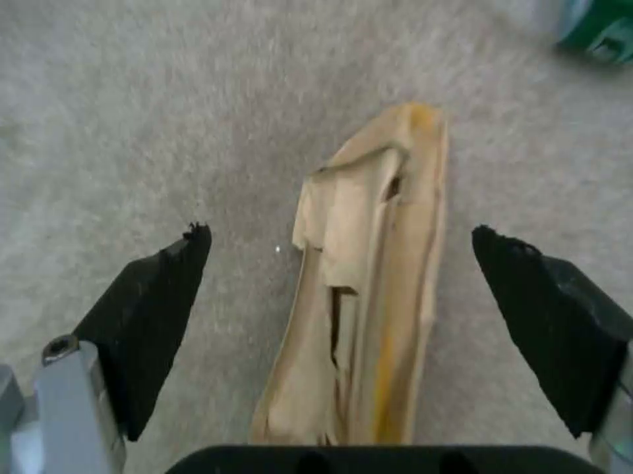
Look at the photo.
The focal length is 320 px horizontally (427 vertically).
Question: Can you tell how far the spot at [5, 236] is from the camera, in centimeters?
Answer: approximately 20.9 cm

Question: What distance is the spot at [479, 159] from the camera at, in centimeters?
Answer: approximately 21.5 cm

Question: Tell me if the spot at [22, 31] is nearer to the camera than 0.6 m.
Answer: yes

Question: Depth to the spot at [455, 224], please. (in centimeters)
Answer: approximately 21.0 cm

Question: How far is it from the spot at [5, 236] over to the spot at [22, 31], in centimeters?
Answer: approximately 11.1 cm

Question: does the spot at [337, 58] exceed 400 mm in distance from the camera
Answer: no

